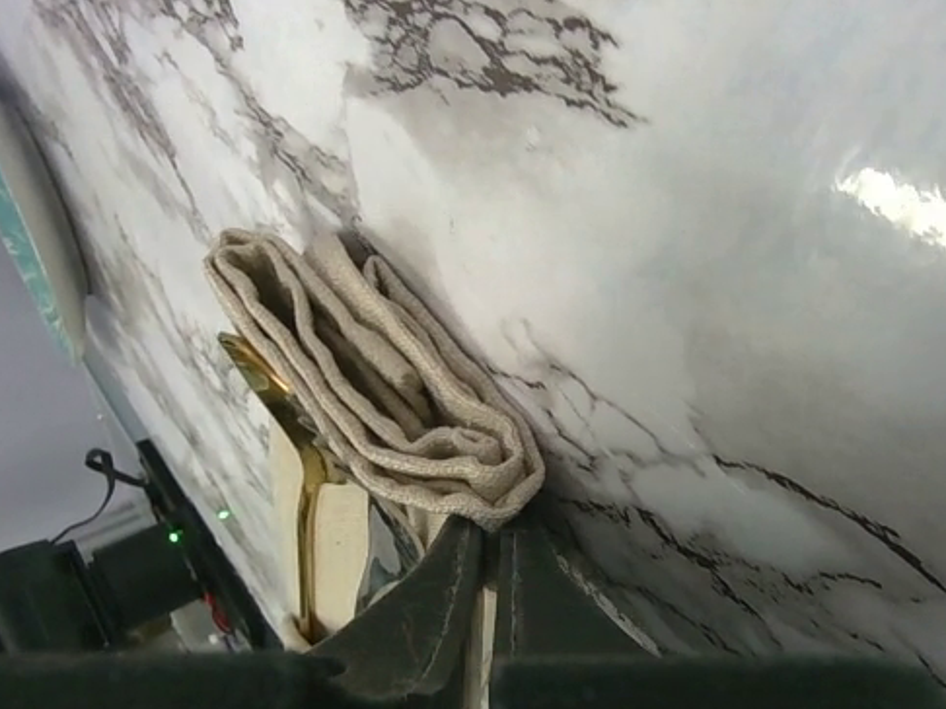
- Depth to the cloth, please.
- 14.9 cm.
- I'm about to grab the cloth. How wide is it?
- Maybe 3.1 cm.
